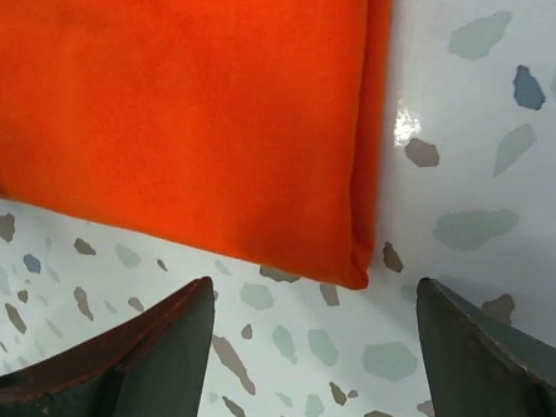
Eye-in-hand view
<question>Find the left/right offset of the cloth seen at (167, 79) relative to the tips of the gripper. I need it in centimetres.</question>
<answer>4.6 cm left, roughly.</answer>
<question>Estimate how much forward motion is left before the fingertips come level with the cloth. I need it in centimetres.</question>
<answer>5.4 cm or so.</answer>
